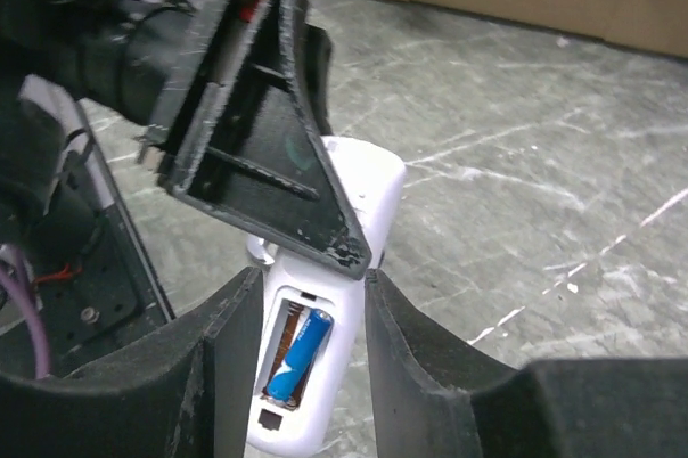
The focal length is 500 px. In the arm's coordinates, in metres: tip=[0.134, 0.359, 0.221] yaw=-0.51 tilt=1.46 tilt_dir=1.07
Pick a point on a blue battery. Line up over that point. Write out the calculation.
Blue battery: pixel (302, 351)
Where the gripper would land: (343, 354)
Gap right in the picture ≈ -0.016 m
Gap up in the picture ≈ -0.001 m
Picture right, in the arm's axes = (cos(yaw), sin(yaw)) = (cos(-0.51), sin(-0.51)) = (0.873, -0.488)
Picture up, in the arm's axes = (-sin(yaw), cos(yaw)) = (0.488, 0.873)
Move = gap right * picture right + gap up * picture up = -0.016 * (0.873, -0.488) + (-0.001) * (0.488, 0.873) = (-0.014, 0.007) m
Target = tip + move = (0.134, 0.359) + (-0.014, 0.007) = (0.120, 0.366) m
Distance to move = sqrt((-0.014)^2 + 0.007^2) = 0.016 m
Lined up before moving (within 0.02 m)? 0.016 < 0.02, so yes
